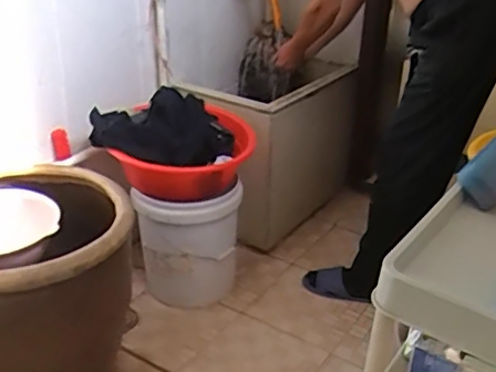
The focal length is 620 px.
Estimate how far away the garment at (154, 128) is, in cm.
167.4
